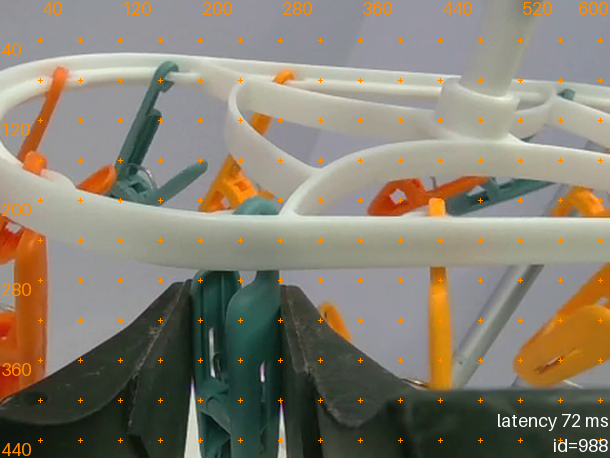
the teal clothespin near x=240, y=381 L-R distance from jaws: Right: 2 millimetres
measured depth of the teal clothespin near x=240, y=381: 121 millimetres
